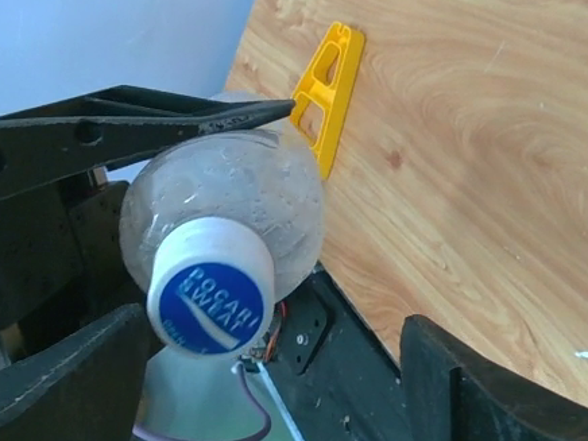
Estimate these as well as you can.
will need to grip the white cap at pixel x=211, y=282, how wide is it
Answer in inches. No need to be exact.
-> 1 inch
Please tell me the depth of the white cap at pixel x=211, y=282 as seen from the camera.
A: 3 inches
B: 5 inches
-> B
